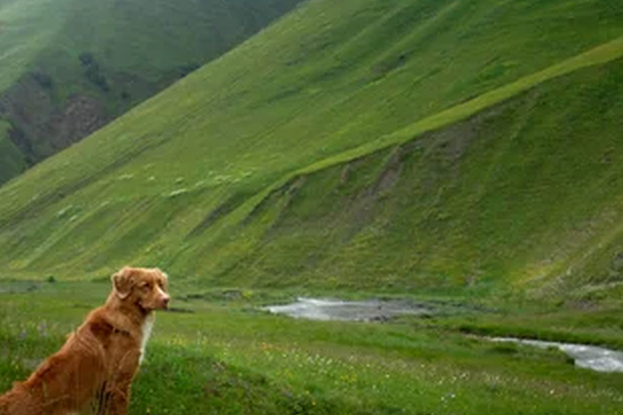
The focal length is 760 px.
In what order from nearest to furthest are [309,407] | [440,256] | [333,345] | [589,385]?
[309,407]
[589,385]
[333,345]
[440,256]

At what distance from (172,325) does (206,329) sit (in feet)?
13.9

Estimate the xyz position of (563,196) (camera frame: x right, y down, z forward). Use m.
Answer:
(24.81, -1.09, 76.38)

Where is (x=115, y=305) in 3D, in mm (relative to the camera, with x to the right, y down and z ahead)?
(-2103, 1051, 8150)

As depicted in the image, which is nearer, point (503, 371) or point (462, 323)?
point (503, 371)

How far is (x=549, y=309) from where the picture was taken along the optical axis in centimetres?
5983

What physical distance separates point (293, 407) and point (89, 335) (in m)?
11.7

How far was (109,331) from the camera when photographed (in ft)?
26.6

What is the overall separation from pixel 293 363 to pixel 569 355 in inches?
888

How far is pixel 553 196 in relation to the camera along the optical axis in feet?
253

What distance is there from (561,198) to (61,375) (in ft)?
243

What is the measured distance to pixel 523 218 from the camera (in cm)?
7690

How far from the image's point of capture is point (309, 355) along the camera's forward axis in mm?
31570

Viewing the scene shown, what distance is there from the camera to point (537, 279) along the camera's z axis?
2677 inches

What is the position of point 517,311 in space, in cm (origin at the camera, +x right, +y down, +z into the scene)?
(1613, 817, 6092)

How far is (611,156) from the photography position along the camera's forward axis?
253 feet

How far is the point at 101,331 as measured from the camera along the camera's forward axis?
809 centimetres

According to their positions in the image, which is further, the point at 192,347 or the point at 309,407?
the point at 192,347

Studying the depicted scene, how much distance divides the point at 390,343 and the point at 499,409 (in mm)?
22417

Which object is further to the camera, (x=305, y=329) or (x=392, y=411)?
(x=305, y=329)

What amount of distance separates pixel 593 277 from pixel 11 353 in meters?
54.2

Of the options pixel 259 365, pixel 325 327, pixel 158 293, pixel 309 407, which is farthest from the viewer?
pixel 325 327

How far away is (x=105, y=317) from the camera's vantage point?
8.09 metres
